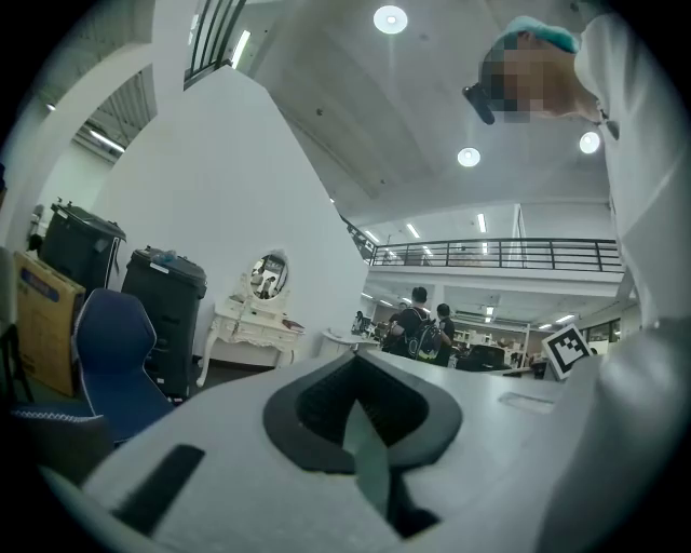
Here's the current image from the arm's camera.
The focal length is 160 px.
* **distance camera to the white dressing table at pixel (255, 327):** 1.41 meters
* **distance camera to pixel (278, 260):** 1.94 meters
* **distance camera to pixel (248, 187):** 1.58 meters
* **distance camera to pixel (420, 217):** 5.79 meters
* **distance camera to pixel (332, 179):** 5.60 meters
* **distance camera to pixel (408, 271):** 4.32 meters
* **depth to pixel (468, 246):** 3.64 meters
